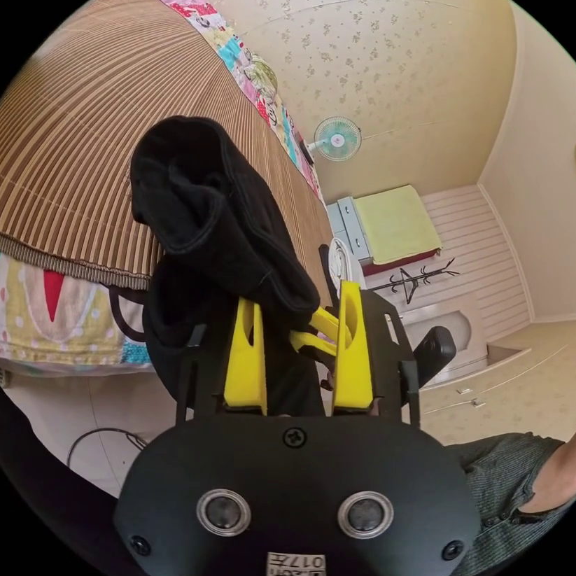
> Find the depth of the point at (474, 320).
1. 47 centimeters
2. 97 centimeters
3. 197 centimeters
3. 197 centimeters
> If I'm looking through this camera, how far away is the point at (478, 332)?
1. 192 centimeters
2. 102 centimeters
1. 192 centimeters
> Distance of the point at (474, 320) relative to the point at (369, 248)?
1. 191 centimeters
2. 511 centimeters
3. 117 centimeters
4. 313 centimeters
1. 191 centimeters
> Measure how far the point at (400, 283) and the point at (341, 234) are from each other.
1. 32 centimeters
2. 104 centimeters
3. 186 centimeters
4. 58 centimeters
2. 104 centimeters
